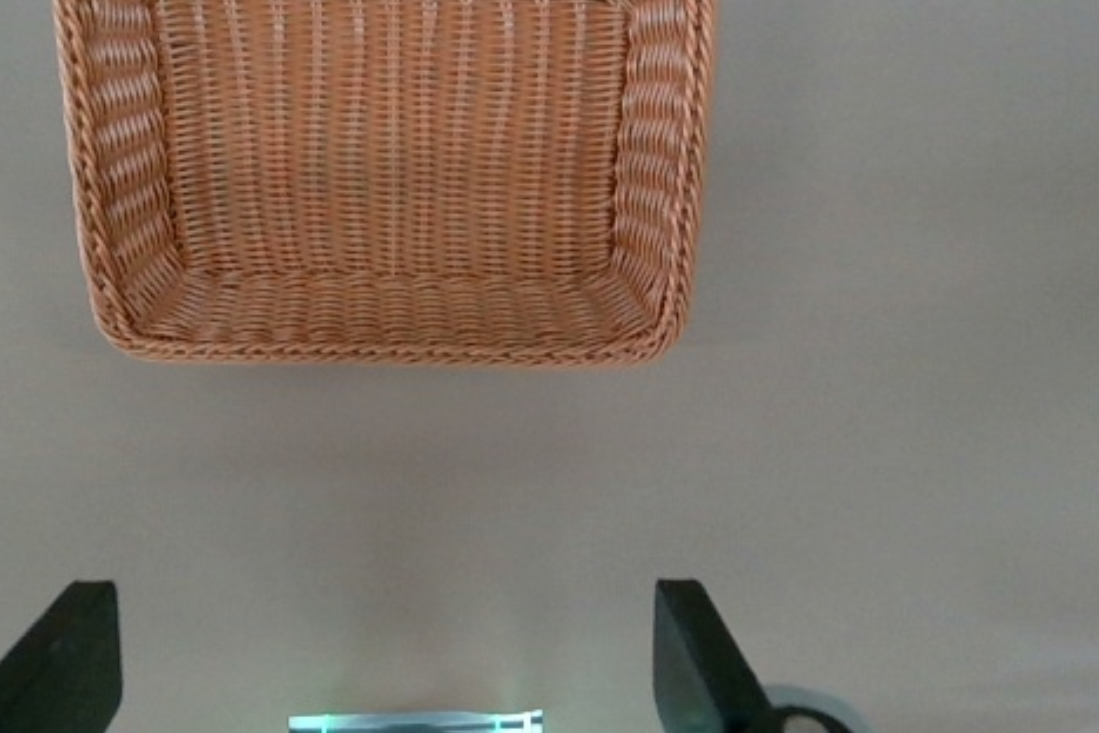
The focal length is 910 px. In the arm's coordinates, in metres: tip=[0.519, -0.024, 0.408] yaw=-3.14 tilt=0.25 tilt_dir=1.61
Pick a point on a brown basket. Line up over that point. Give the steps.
Brown basket: pixel (362, 139)
Spot straight below the gripper: (420, 134)
Gap right in the image ≈ -0.035 m
Gap up in the image ≈ -0.003 m
Image right, in the arm's axes = (cos(yaw), sin(yaw)) = (cos(-3.14), sin(-3.14)) = (-1.000, -0.002)
Image up, in the arm's axes = (-sin(yaw), cos(yaw)) = (0.002, -1.000)
Move = gap right × image right + gap up × image up = -0.035 × (-1.000, -0.002) + (-0.003) × (0.002, -1.000) = (0.035, 0.003) m
Target = tip + move = (0.519, -0.024) + (0.035, 0.003) = (0.554, -0.021) m
Length of the move = √(0.035² + 0.003²) = 0.035 m
Lined up to begin with (within 0.02 m)? 0.035 ≥ 0.02, so no
